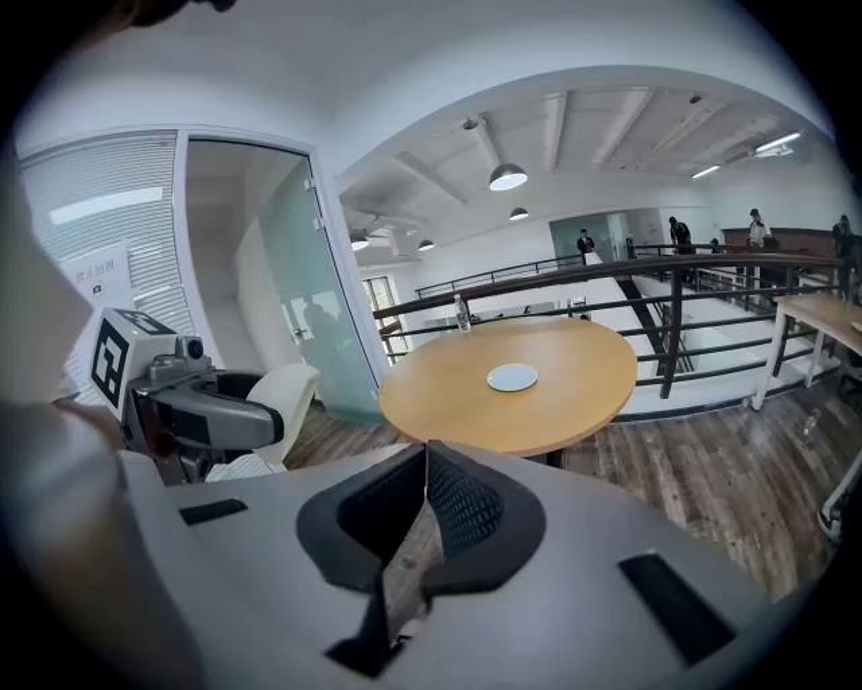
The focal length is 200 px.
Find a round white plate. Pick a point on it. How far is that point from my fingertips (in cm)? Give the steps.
Where the fingertips would meet: at (417, 432), depth ≈ 10.7 cm
Round white plate: at (509, 378), depth ≈ 59.3 cm
Forward = object depth - fingertip depth = 59.3 - 10.7 = 48.6 cm
Right of the fingertips ≈ 25.1 cm
Down from the fingertips ≈ 7.4 cm
Straight-line distance = √(forward² + right² + down²) = √(48.6² + 25.1² + 7.4²) = 55.2 cm
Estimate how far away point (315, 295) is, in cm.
154.2
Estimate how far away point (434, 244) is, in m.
6.954
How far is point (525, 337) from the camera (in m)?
0.872
